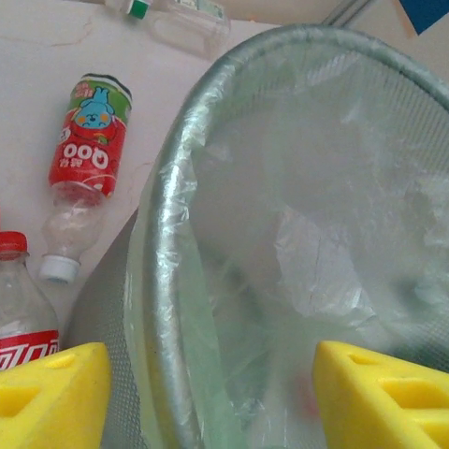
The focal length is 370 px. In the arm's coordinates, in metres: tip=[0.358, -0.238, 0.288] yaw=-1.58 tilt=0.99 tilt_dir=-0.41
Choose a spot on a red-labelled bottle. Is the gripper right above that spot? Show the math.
Red-labelled bottle: pixel (12, 331)
Where the gripper would land: (211, 360)
Error right in the picture ~ -0.039 m
Error up in the picture ~ 0.033 m
Picture right, in the arm's axes = (cos(yaw), sin(yaw)) = (cos(-1.58), sin(-1.58)) = (-0.009, -1.000)
Picture up, in the arm's axes = (-sin(yaw), cos(yaw)) = (1.000, -0.009)
Move = error right * picture right + error up * picture up = -0.039 * (-0.009, -1.000) + 0.033 * (1.000, -0.009) = (0.033, 0.039) m
Goal = tip + move = (0.358, -0.238) + (0.033, 0.039) = (0.391, -0.199) m
Length of the move = sqrt(0.033**2 + 0.039**2) = 0.051 m
Lined up (within 0.02 m)? 0.051 >= 0.02, so no
